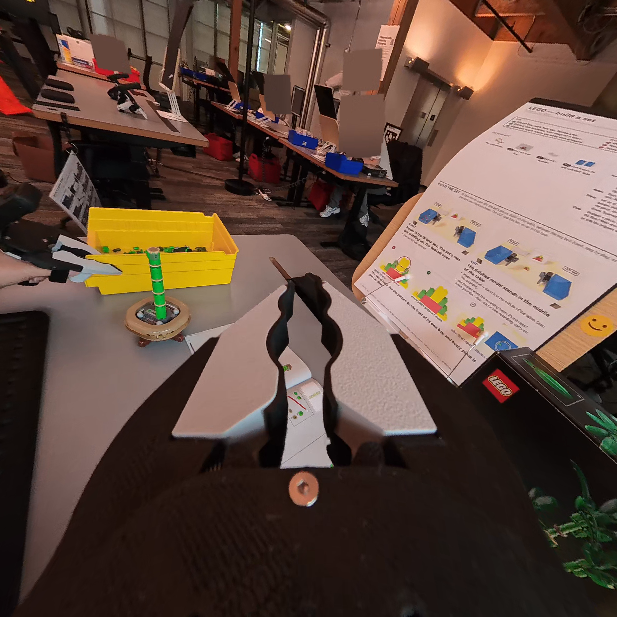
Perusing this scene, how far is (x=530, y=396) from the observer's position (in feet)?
0.78

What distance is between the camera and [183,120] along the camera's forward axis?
182.6 centimetres

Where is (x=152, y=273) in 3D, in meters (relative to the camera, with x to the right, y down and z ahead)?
(-0.238, -0.054, 0.396)

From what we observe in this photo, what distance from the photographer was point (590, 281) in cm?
30.3

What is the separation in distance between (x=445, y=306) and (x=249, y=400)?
0.42 meters

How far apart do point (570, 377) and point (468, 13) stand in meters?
6.84

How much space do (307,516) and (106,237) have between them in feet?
2.63

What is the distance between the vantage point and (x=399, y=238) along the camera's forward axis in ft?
1.59

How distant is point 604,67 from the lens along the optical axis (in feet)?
14.49

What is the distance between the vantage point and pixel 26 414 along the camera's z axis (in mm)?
330

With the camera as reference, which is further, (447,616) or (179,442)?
(179,442)

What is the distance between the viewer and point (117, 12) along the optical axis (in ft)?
15.90

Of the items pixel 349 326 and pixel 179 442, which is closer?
pixel 179 442

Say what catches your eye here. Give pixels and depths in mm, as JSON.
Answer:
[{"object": "booklet", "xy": [300, 400], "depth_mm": 455}]

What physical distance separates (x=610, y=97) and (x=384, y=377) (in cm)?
776.8

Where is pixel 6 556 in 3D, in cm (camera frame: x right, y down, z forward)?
(-28.3, 23.3, 24.3)

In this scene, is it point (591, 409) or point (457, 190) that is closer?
point (591, 409)

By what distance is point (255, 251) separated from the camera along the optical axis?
832 mm
